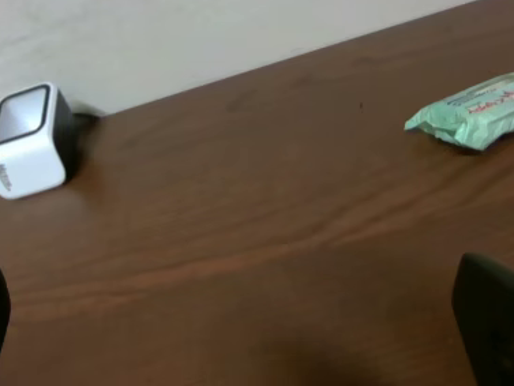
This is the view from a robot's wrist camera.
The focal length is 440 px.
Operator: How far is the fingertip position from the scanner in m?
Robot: 0.424 metres
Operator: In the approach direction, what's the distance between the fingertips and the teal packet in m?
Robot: 0.239 metres
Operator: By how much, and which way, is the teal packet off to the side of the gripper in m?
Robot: right 0.211 metres
